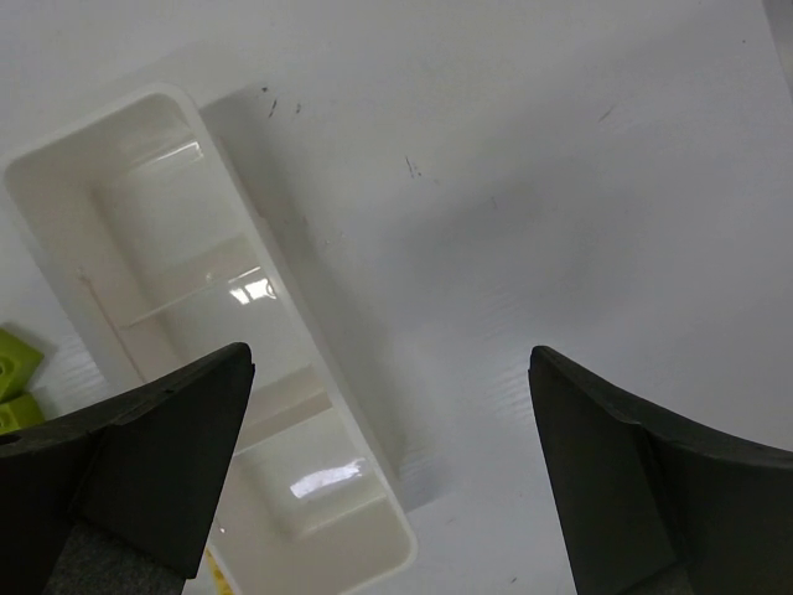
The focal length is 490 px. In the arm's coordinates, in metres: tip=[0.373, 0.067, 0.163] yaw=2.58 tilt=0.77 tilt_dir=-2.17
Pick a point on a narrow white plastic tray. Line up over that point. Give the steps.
Narrow white plastic tray: pixel (153, 247)
Where the gripper would land: (392, 300)
Offset right in the image ≈ -0.139 m
Offset up in the image ≈ 0.033 m
Image right, in the arm's axes = (cos(yaw), sin(yaw)) = (cos(2.58), sin(2.58)) = (-0.846, 0.533)
Image up, in the arm's axes = (-sin(yaw), cos(yaw)) = (-0.533, -0.846)
Move = offset right × image right + offset up × image up = -0.139 × (-0.846, 0.533) + 0.033 × (-0.533, -0.846) = (0.100, -0.102) m
Target = tip + move = (0.373, 0.067) + (0.100, -0.102) = (0.473, -0.035) m
Length of the move = √(0.100² + (-0.102)²) = 0.143 m
Lined up already (within 0.02 m)? 0.143 ≥ 0.02, so no
